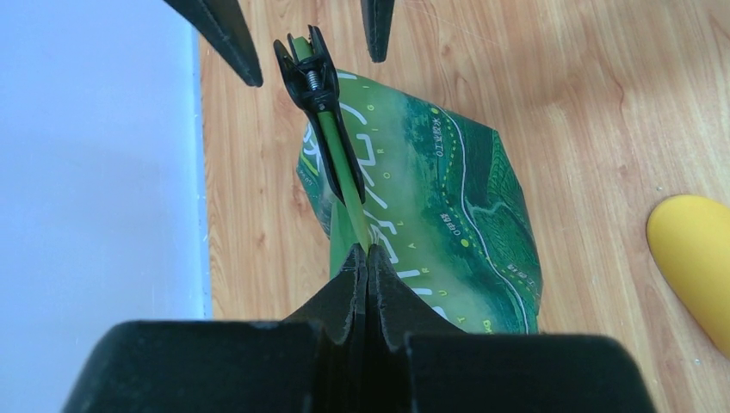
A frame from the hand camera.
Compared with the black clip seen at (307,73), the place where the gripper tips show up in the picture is lower.
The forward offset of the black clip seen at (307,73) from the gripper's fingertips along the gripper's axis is 6.6 centimetres.
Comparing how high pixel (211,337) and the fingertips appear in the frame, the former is lower.
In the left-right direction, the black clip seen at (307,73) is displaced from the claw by 2.6 centimetres to the left.
